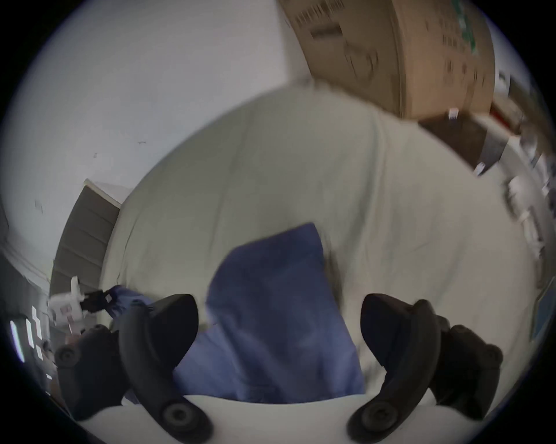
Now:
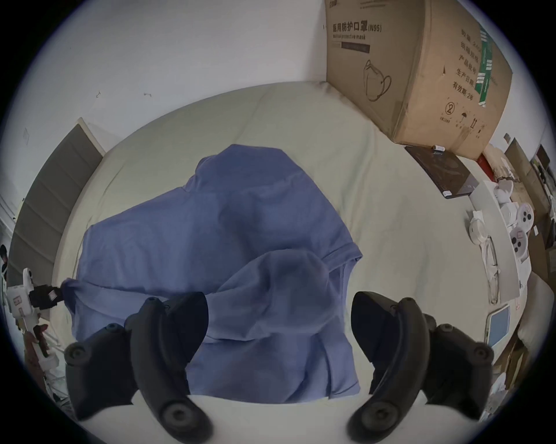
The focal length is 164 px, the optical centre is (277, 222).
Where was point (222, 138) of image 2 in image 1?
[219, 172]
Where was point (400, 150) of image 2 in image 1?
[414, 129]
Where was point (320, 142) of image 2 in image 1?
[322, 148]
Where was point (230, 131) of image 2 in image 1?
[226, 162]
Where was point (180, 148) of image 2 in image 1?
[182, 192]
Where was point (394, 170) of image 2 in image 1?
[415, 159]
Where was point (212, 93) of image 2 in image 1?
[203, 124]
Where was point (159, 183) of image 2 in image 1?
[169, 235]
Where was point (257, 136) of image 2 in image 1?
[253, 161]
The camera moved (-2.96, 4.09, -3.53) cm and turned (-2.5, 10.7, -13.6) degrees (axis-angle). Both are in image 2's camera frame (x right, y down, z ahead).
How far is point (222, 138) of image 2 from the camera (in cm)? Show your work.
Same point in image 1: (219, 172)
Lens distortion: too large to triangulate
Estimated depth ≈ 35.2 cm
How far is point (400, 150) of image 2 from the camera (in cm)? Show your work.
Same point in image 1: (414, 129)
Lens distortion: too large to triangulate
Estimated depth ≈ 28.5 cm
